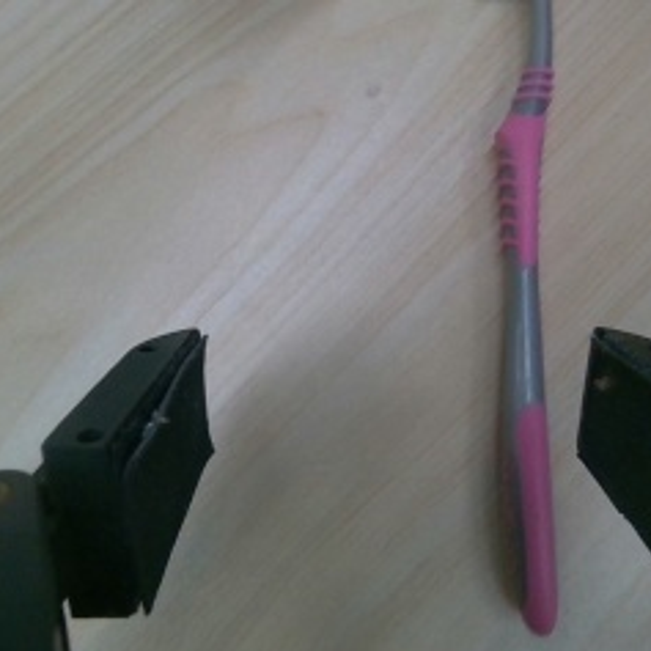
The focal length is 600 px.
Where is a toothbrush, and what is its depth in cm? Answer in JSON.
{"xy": [523, 130], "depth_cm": 14.7}
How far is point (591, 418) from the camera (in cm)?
9.7
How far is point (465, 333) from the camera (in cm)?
14.5
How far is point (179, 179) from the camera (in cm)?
14.3
